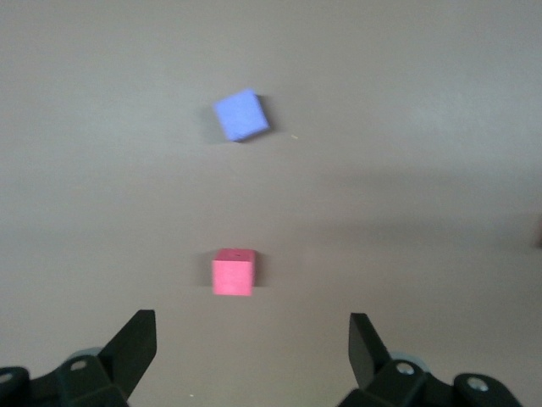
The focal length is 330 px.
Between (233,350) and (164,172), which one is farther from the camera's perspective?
(233,350)

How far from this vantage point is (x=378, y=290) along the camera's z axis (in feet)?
1.921

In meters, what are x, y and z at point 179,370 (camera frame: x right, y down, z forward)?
(-0.181, 0.315, 0.628)

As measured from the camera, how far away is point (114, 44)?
1.705 feet

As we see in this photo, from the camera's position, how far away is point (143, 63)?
0.524 meters

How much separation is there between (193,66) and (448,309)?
1.992 feet

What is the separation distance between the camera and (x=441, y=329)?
0.596m

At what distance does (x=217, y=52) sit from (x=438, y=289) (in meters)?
0.552

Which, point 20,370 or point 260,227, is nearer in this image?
point 20,370

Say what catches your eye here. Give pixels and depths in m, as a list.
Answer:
- red-pink cube (233, 273): 0.527 m
- purple-blue cube (241, 115): 0.479 m

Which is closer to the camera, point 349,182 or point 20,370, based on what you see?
point 20,370

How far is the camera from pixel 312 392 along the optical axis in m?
0.628

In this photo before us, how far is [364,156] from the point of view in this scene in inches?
21.38

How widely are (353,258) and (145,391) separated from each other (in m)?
0.482

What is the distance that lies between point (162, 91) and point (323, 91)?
0.262m

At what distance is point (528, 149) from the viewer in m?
0.534

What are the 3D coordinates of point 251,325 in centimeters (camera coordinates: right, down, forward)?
(-4.0, 21.8, 60.5)

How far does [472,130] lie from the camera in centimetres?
53.1
